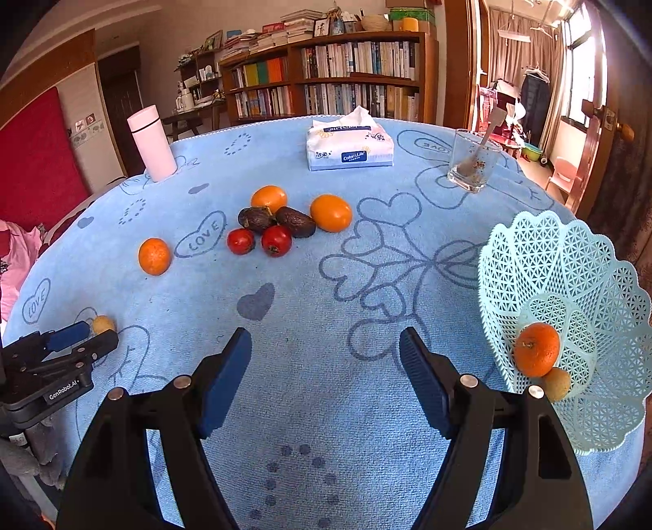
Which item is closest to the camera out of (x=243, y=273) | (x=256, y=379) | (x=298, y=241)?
(x=256, y=379)

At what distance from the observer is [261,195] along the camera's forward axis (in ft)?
0.853

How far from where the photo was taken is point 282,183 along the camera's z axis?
0.326 meters

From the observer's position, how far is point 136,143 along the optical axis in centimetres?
34.6

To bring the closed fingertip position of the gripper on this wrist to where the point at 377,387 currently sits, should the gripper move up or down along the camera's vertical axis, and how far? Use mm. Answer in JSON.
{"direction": "down", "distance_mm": 41}

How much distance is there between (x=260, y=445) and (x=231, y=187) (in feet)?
1.062

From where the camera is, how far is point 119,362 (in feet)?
0.515

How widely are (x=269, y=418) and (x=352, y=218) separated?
0.205 meters

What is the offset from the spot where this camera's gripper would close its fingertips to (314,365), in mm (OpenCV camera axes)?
(-7, 30, 31)

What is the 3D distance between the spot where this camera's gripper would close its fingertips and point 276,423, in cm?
6.8

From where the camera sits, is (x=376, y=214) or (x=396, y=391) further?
(x=376, y=214)

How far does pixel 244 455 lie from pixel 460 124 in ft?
4.822

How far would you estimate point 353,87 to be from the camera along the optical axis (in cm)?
110.6

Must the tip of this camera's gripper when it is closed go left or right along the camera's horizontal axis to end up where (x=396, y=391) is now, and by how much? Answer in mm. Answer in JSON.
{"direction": "right", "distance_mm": 46}

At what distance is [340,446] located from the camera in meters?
0.121

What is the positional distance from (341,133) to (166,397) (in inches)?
14.23

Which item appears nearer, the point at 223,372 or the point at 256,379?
the point at 223,372

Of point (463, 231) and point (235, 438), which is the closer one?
point (235, 438)

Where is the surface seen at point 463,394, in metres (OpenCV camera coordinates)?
(0.046, 0.042, 0.065)

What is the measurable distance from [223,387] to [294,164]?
353mm

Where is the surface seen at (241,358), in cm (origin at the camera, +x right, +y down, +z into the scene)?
(-3.5, 3.9, 9.8)

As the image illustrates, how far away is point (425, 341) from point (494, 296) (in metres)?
0.066

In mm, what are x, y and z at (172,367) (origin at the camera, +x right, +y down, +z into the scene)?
(-118, 79, 160)

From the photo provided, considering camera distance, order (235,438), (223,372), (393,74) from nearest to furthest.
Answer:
1. (223,372)
2. (235,438)
3. (393,74)

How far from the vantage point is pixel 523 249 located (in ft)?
0.574

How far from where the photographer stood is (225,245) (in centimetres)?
25.3

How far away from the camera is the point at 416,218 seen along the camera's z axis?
0.255m
